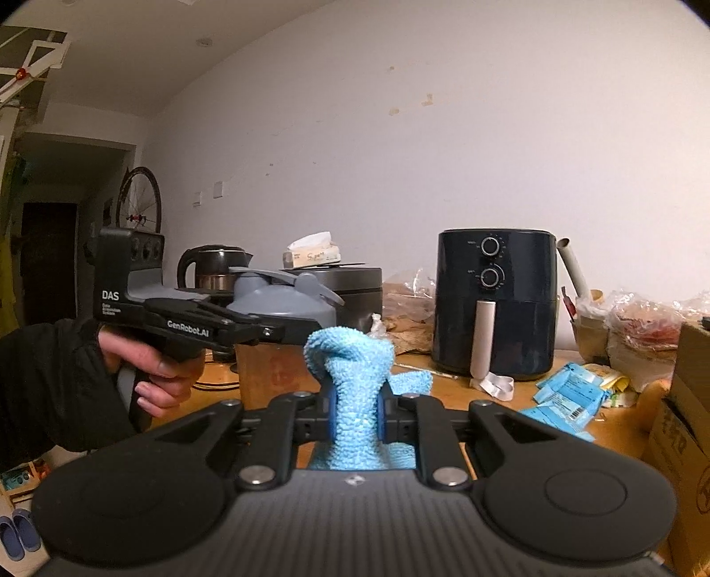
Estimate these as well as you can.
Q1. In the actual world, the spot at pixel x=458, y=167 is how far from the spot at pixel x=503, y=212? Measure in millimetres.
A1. 213 mm.

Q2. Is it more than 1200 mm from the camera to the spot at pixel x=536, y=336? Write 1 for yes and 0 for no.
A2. 0

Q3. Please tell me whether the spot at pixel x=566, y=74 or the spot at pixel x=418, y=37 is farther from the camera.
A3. The spot at pixel x=418, y=37.

